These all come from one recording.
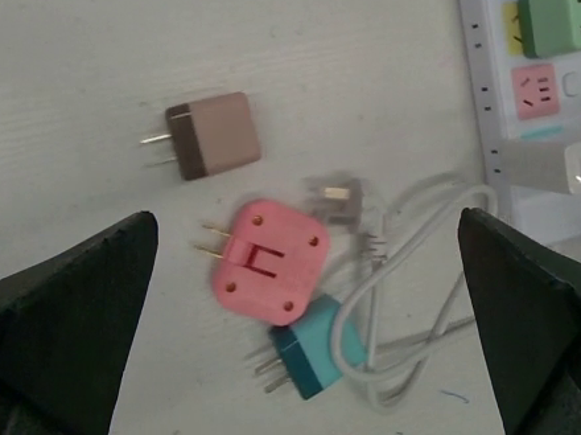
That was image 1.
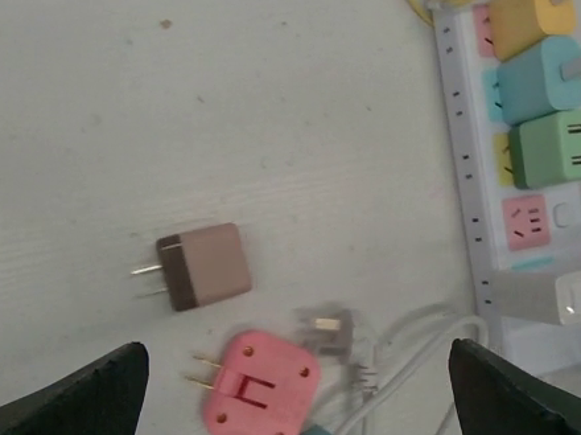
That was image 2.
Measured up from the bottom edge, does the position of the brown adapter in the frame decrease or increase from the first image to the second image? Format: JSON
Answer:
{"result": "decrease"}
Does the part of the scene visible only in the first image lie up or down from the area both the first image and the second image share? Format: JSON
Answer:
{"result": "down"}
